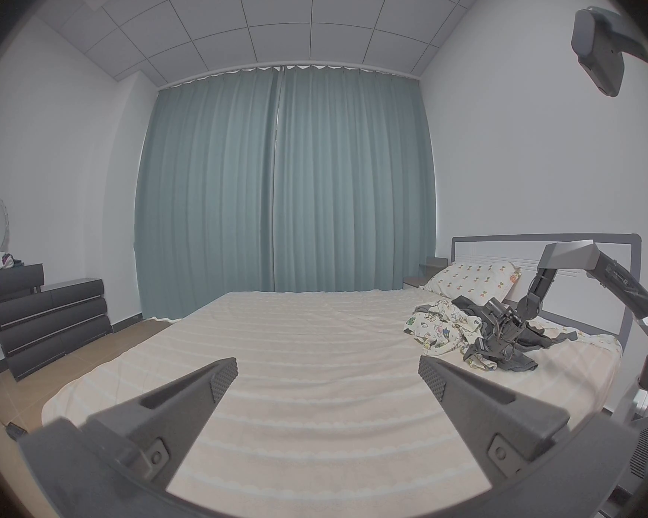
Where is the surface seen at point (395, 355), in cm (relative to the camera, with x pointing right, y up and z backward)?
(23.5, -31.6, -56.7)

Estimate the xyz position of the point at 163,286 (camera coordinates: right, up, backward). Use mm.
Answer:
(-1731, -284, -1704)

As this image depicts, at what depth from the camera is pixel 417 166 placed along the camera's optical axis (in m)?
1.81

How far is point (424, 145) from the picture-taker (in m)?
1.79

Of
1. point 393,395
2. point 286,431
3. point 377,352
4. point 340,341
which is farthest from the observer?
point 340,341

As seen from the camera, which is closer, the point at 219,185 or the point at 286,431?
the point at 286,431

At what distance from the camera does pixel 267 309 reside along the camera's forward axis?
108.5 centimetres

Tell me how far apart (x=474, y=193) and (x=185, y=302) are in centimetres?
288.9

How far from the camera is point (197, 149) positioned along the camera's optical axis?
5.363 feet

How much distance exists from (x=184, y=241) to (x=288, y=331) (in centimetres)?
161.9

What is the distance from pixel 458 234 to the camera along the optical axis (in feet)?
4.97

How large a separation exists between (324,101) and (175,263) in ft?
7.52

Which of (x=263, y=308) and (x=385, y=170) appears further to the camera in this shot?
(x=385, y=170)

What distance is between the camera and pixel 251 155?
1678 mm

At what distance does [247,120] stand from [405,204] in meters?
1.84

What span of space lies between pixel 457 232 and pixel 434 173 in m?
0.74

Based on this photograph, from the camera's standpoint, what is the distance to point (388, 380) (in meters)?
0.45

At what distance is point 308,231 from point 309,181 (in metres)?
0.48

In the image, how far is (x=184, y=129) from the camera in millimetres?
1606

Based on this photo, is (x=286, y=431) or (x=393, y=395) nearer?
(x=286, y=431)

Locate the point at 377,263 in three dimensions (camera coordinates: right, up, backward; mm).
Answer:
(522, -46, -1826)

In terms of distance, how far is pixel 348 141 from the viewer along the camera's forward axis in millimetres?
1737

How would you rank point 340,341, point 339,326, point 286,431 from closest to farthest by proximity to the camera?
point 286,431, point 340,341, point 339,326
